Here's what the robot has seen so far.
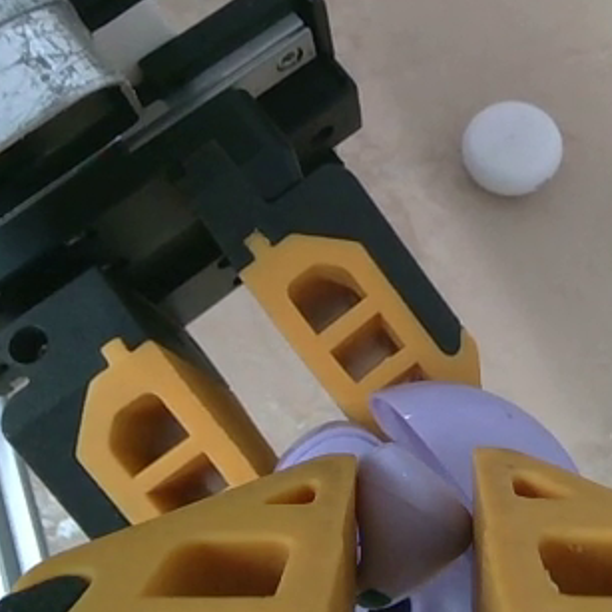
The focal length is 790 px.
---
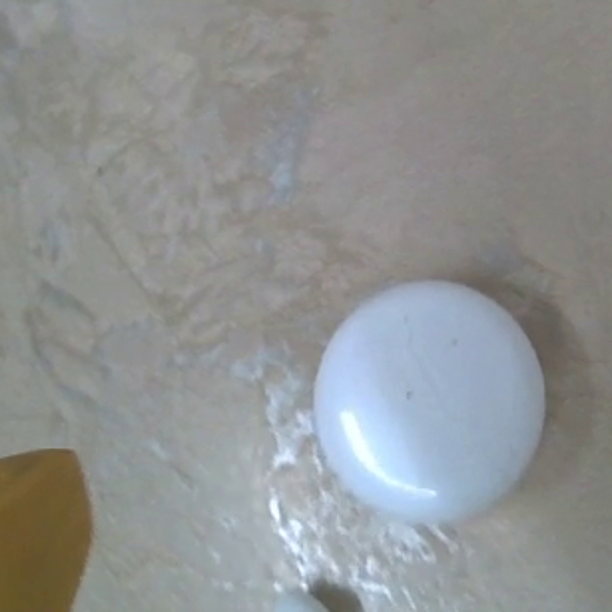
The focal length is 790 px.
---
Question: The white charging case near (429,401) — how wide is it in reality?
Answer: 1.9 inches.

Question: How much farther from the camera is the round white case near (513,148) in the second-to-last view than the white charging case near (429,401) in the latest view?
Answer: 9.1 inches.

